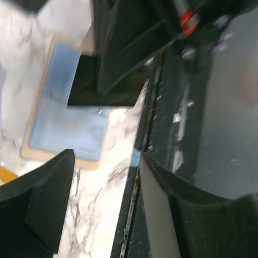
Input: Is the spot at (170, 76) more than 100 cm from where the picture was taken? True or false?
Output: false
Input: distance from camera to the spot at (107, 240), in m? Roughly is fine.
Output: 0.30
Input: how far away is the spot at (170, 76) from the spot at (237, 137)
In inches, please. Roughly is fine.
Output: 10
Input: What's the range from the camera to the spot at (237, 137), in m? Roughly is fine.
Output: 0.51
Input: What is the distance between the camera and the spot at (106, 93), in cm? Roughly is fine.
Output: 21
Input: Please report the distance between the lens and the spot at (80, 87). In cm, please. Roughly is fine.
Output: 20
